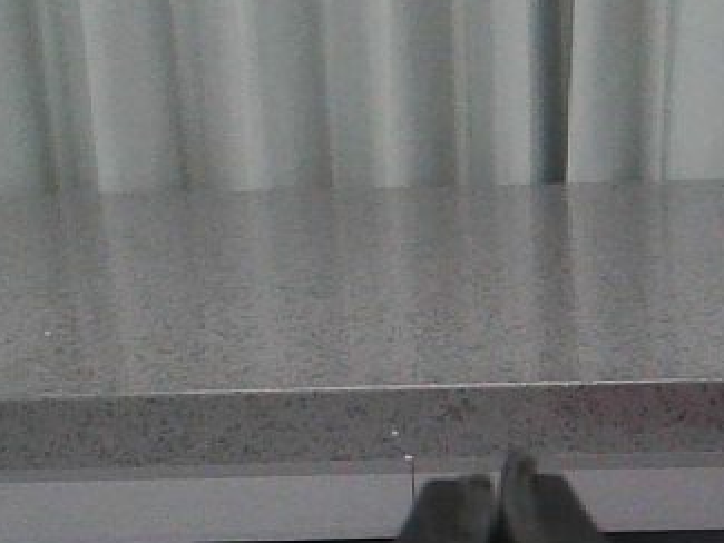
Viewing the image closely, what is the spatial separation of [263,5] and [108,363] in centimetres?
55.0

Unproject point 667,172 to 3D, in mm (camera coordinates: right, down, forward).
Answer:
(303, -99, 1065)

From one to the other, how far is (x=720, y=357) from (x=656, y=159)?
54.0cm

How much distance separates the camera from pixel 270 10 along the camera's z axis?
1077mm

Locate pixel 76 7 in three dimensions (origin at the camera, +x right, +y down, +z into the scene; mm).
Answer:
(-274, -257, 1118)

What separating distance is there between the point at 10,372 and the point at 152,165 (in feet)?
1.848

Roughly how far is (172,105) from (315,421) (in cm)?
65.5

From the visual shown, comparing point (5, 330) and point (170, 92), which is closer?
point (5, 330)

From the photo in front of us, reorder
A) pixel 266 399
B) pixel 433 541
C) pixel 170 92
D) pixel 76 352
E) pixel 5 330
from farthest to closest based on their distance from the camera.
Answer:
pixel 170 92 → pixel 5 330 → pixel 76 352 → pixel 266 399 → pixel 433 541

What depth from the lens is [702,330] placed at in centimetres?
60.7

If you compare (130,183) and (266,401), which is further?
(130,183)

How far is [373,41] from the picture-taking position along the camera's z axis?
3.447 ft

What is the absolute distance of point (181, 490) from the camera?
580 millimetres

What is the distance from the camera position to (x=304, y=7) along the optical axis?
109.2 centimetres

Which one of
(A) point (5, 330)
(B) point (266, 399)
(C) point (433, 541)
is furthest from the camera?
(A) point (5, 330)

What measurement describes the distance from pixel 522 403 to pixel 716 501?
118 millimetres

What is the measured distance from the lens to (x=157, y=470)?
0.576m

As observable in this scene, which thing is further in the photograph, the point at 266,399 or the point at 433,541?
the point at 266,399

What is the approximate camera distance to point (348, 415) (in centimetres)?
55.4

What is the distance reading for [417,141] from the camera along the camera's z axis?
1.087m

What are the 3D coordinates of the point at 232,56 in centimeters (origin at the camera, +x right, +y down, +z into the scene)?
(-12.4, -20.8, 109.1)

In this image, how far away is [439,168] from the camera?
110.9 centimetres

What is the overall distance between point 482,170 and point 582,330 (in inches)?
19.56
